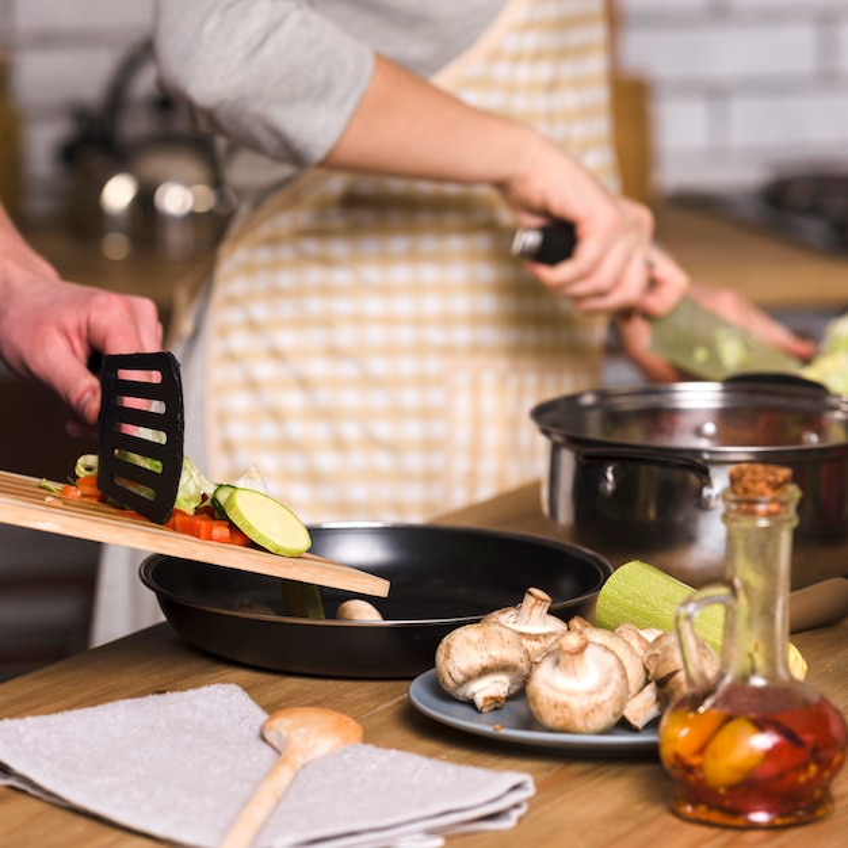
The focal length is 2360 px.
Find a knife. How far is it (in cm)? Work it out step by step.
Location: (677, 325)
Edge pixels: (515, 233), (797, 371)
Span in the image = √((797 - 515)² + (371 - 233)²) = 314 px
Physical span ≈ 24.7 cm
Distance = focal length · physical span / span in the image = 2360 · 24.7 / 314 = 185.6 cm
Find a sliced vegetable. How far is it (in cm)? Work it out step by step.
Location: (660, 606)
Edge pixels: (606, 584), (806, 665)
Span in the image = √((806 - 606)² + (665 - 584)²) = 216 px
Physical span ≈ 11.3 cm
Distance = focal length · physical span / span in the image = 2360 · 11.3 / 216 = 123.5 cm
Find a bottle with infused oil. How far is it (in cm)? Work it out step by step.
Location: (755, 688)
Edge pixels: (749, 827), (755, 463)
Span in the image = √((755 - 749)² + (827 - 463)²) = 364 px
Physical span ≈ 16.1 cm
Distance = focal length · physical span / span in the image = 2360 · 16.1 / 364 = 104.4 cm
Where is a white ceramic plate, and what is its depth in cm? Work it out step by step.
Location: (526, 724)
Edge pixels: (409, 699), (656, 751)
Span in the image = √((656 - 409)² + (751 - 699)²) = 252 px
Physical span ≈ 12.0 cm
Distance = focal length · physical span / span in the image = 2360 · 12.0 / 252 = 112.4 cm
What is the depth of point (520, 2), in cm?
200.3
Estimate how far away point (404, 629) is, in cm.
119.4
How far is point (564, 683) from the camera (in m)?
1.097
